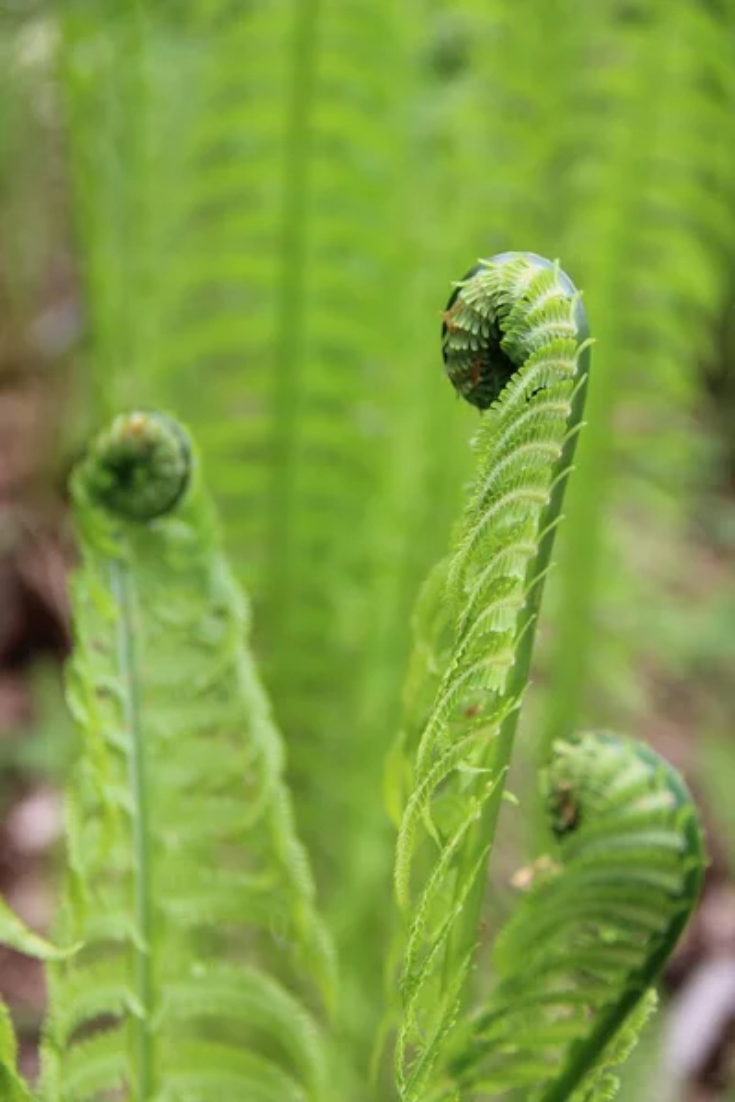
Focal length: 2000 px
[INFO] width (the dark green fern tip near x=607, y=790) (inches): 2
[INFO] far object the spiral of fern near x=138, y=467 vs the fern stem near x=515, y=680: spiral of fern
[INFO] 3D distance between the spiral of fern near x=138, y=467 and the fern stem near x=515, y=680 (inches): 7
